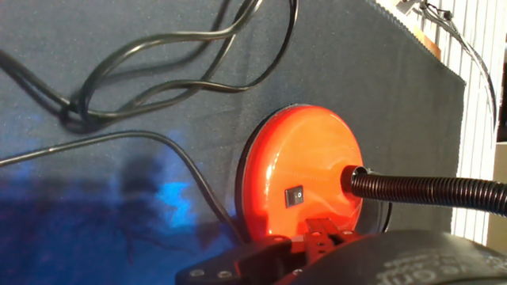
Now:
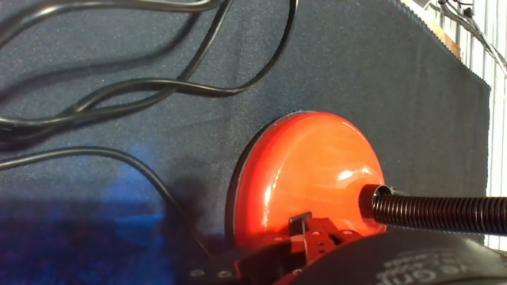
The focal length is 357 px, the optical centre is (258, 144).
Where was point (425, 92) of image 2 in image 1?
[403, 87]
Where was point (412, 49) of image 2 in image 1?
[394, 50]
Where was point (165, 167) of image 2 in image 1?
[192, 147]
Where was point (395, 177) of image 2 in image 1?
[373, 160]
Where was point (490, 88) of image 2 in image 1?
[466, 83]
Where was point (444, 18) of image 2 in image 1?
[425, 21]
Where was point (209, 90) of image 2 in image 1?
[226, 88]
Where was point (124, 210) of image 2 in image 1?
[162, 179]
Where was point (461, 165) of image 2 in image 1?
[434, 152]
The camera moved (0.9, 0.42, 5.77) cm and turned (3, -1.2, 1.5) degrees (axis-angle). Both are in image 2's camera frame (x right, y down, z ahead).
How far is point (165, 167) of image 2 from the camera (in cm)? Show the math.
In image 1: (192, 147)
Lens distortion: small
Corrected for the turn = (192, 147) rotated by (-3, 1.2, -1.5) degrees = (200, 167)
Parallax in x = 200 − 165 = 35 px
Pixels from centre = 200 − 258 = -58 px
Depth = (focal length × move right − pixels from centre × move ahead) / parallax = (357 × 0.9 − (-58) × 5.77) / 35 = (321.3 − (-334.66)) / 35 = 655.96 / 35 = 18.7 cm
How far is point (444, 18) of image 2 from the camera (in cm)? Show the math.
In image 1: (425, 21)
Lens distortion: small
Corrected for the turn = (425, 21) rotated by (-3, 1.2, -1.5) degrees = (428, 36)
Parallax in y = 36 − 18 = 18 px
Pixels from centre = 36 − 144 = -108 px
Depth = (focal length × move down − pixels from centre × move ahead) / parallax = (357 × 0.42 − (-108) × 5.77) / 18 = (149.94 − (-623.16)) / 18 = 773.1 / 18 = 43.0 cm
